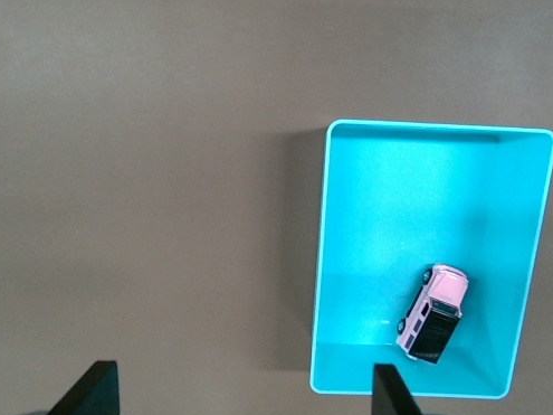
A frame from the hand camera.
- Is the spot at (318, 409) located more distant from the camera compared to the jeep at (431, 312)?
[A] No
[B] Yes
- B
